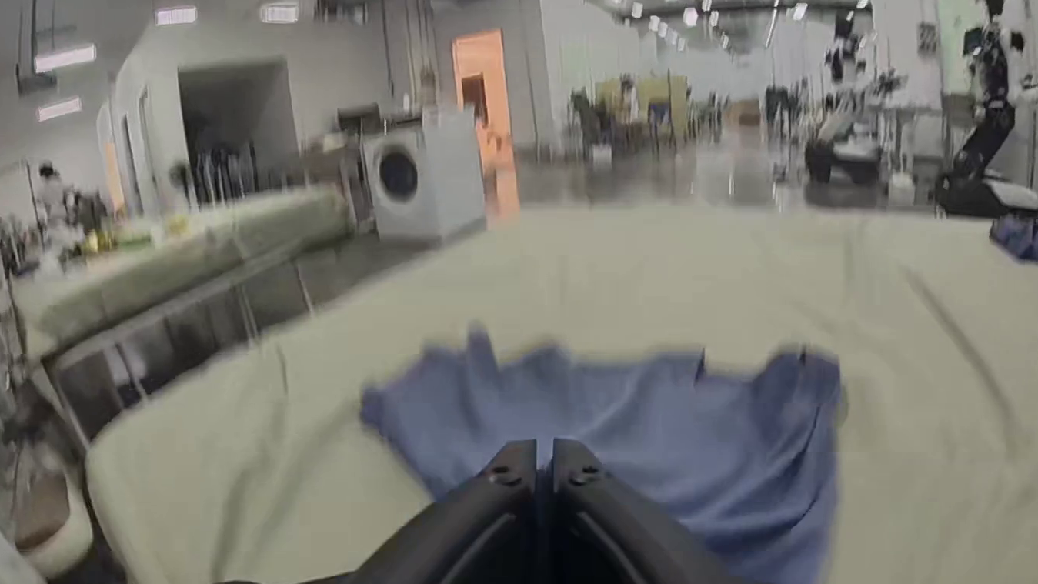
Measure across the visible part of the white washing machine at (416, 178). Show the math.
Real size ≈ 78.9 cm
Opposite edges: (369, 186), (481, 168)
Size in the image = sqrt((481 - 369)^2 + (186 - 168)^2) = 113 px
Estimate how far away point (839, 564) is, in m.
0.180
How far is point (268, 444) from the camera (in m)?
0.341
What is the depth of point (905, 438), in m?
0.254
